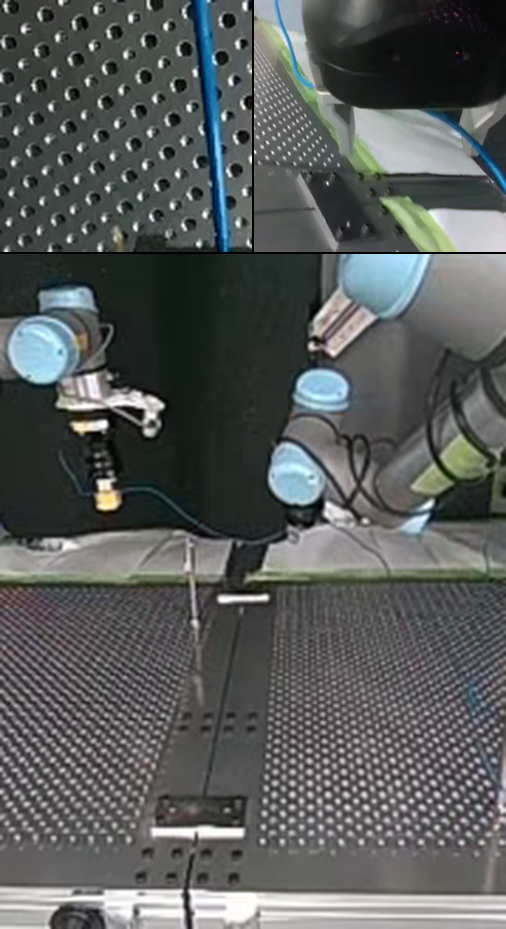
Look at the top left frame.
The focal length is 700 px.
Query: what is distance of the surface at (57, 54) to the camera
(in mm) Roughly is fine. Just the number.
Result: 408
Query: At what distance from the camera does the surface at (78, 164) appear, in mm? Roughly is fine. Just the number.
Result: 422
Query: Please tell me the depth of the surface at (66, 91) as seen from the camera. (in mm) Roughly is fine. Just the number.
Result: 412
